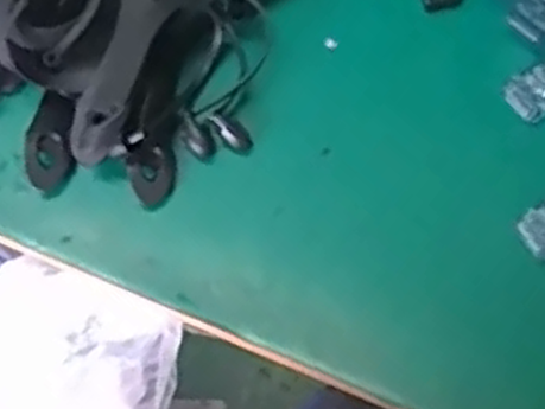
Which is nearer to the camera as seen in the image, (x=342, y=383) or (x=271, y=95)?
(x=342, y=383)

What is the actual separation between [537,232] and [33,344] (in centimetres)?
60.4

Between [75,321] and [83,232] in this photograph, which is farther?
[75,321]

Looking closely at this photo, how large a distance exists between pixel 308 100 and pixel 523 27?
0.093 metres

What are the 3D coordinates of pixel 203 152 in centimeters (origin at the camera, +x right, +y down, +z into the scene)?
(-2.7, -2.0, 36.6)

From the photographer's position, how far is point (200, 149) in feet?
1.199

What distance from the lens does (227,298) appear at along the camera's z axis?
343 mm

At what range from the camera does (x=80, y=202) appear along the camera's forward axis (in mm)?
364

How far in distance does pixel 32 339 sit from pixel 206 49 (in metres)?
0.534

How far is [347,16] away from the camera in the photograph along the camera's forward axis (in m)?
0.390

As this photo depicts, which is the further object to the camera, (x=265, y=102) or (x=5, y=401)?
(x=5, y=401)

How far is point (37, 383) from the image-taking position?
0.844 m

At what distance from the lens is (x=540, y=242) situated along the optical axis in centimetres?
33.6

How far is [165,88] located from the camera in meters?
0.366

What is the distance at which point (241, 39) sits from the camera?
38.1 centimetres

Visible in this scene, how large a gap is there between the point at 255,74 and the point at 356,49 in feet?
0.147

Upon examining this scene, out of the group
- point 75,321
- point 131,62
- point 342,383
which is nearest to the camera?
point 342,383

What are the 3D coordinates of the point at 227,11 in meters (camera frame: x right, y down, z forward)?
(-0.018, -0.078, 0.380)

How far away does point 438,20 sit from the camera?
0.391 m

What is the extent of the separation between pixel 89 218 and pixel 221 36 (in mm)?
91

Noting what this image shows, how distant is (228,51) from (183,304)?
108 mm

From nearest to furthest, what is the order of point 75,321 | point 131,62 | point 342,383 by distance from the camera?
point 342,383 < point 131,62 < point 75,321

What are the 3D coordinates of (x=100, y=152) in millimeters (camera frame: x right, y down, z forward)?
(-65, -20, 357)
